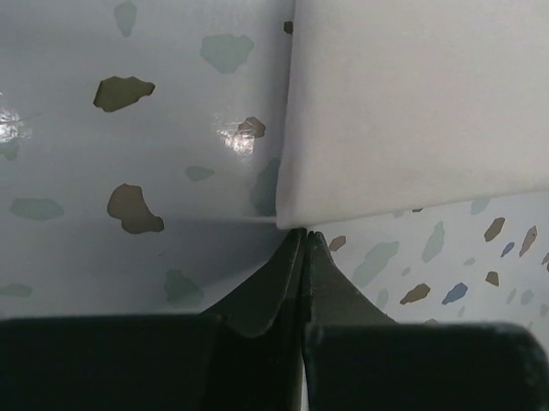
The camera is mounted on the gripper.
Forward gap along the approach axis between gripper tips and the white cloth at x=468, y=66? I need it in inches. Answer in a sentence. Ignoring sideways offset, the white cloth at x=468, y=66 is ahead of the fingertips along the approach axis by 1.6 inches.
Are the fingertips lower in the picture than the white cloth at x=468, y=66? Yes.
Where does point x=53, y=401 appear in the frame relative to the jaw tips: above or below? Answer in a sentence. Point x=53, y=401 appears below the jaw tips in the frame.
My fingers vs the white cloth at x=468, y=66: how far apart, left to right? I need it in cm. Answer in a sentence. The horizontal offset in the image from the tool tip to the white cloth at x=468, y=66 is 5.8 centimetres right.
